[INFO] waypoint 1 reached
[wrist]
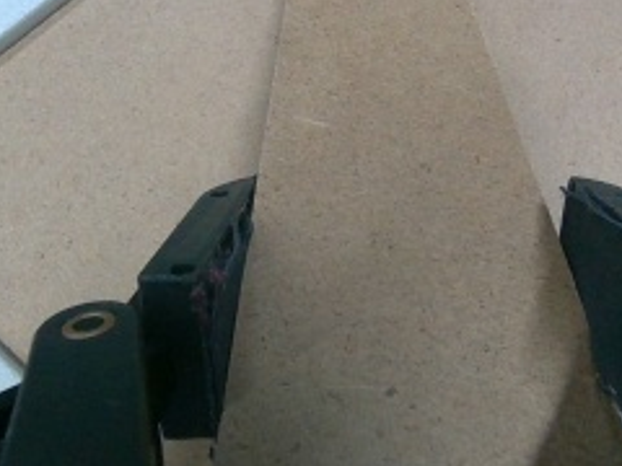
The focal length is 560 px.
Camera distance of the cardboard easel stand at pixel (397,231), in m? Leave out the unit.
0.087

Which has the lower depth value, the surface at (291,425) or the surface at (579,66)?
surface at (291,425)

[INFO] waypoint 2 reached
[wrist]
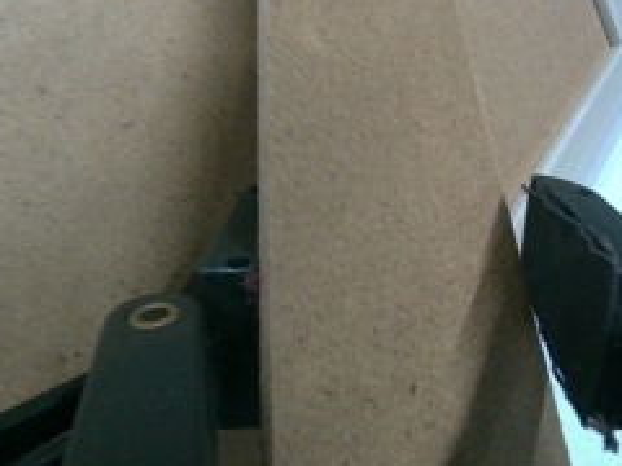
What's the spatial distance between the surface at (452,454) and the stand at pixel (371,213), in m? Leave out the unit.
0.035

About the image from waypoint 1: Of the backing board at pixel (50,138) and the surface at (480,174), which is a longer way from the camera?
backing board at pixel (50,138)

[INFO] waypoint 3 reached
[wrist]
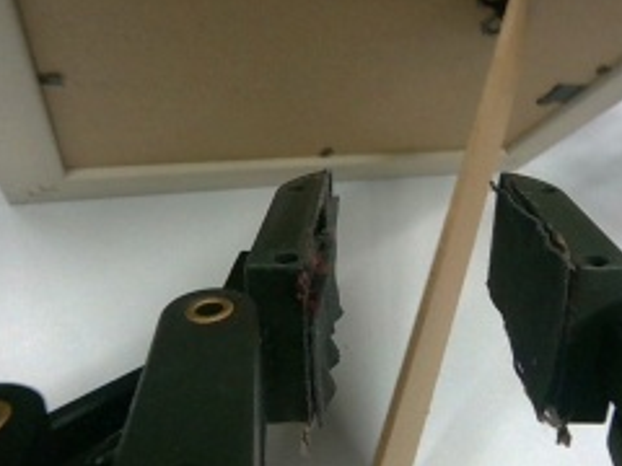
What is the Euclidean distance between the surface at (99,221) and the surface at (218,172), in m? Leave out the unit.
0.052

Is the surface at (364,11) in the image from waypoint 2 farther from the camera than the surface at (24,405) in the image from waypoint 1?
Yes

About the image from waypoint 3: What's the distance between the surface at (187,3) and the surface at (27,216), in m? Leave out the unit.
0.132

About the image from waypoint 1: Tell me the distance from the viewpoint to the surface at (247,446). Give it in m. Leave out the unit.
0.070

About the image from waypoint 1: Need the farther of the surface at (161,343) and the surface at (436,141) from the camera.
surface at (436,141)

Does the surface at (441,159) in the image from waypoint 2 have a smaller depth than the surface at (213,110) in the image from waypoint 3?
Yes

